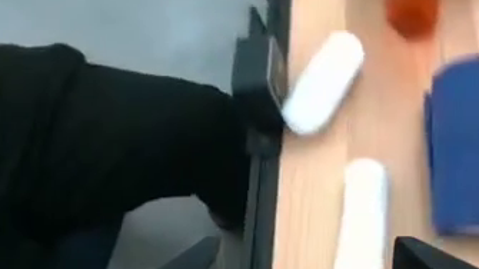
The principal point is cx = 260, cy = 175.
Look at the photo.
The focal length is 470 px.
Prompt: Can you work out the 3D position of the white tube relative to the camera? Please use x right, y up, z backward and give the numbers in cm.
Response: (5.8, -2.9, -27.4)

